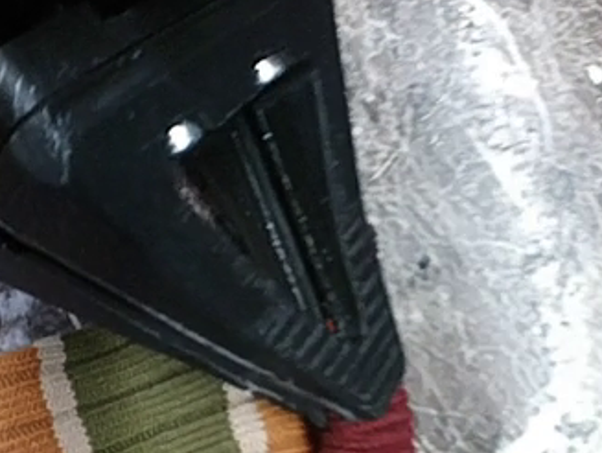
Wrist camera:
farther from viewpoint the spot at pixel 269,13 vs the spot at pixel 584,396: the spot at pixel 584,396
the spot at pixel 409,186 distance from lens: 141 mm
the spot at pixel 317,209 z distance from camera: 112 mm
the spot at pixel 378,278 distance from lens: 115 mm
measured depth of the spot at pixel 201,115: 83 mm
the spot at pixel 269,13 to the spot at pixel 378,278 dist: 51 mm
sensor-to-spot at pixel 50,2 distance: 75 mm
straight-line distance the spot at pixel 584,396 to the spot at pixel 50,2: 128 mm
